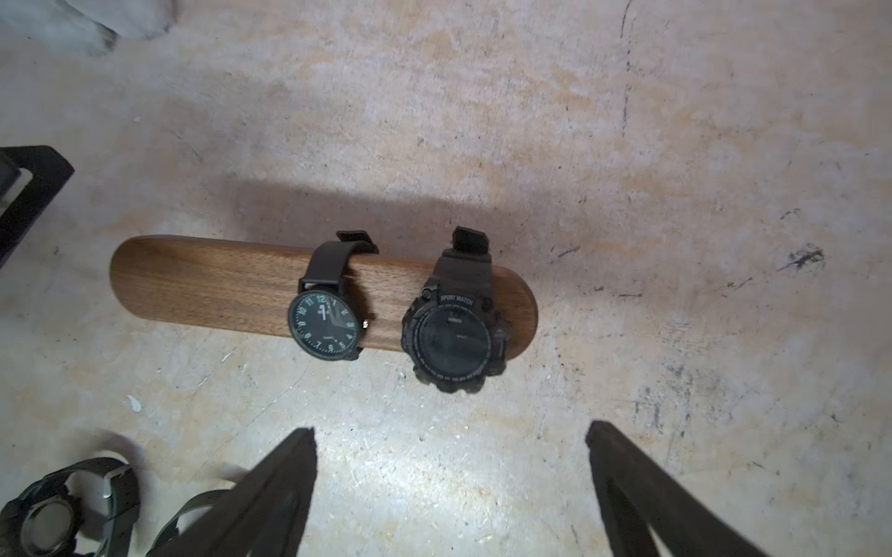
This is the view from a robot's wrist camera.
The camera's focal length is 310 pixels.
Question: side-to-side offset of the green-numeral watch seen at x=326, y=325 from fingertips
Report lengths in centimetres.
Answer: I'd say 6.7 centimetres left.

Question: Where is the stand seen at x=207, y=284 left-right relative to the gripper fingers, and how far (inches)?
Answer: About 5.6 inches left.

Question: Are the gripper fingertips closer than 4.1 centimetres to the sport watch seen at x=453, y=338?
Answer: no

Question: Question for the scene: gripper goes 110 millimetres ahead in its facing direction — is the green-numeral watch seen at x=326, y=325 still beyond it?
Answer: no

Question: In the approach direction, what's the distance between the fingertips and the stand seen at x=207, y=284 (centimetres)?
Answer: Close to 9.8 centimetres.

